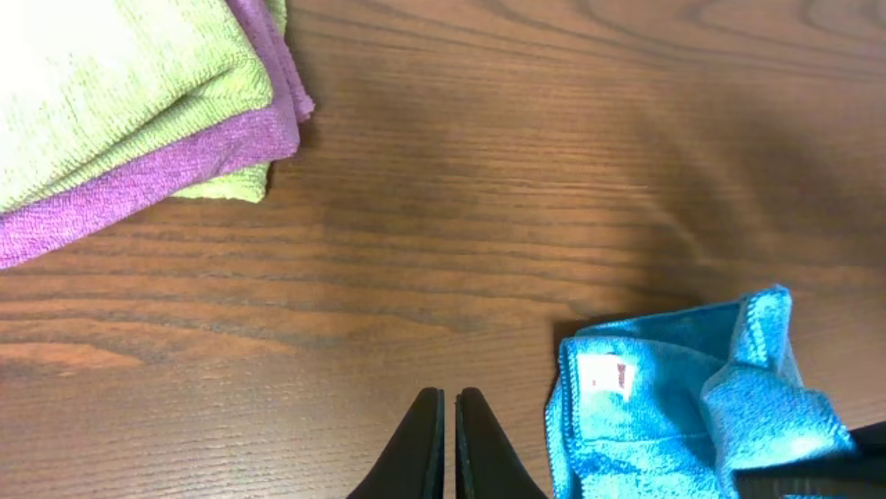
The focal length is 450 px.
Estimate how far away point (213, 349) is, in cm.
23.3
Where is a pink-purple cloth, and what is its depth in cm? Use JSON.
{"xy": [254, 139], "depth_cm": 20.4}
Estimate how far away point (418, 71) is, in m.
0.303
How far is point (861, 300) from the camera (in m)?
0.349
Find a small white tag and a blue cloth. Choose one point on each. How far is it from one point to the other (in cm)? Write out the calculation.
Small white tag: at (607, 374), depth ≈ 25.2 cm
Blue cloth: at (681, 406), depth ≈ 25.1 cm
Gap across the image ≈ 4.6 cm
Depth gap = 25.2 - 25.1 = 0.1 cm
Straight-line distance = sqrt(gap across the image^2 + depth gap^2) = sqrt(4.6^2 + 0.1^2) = 4.6 cm
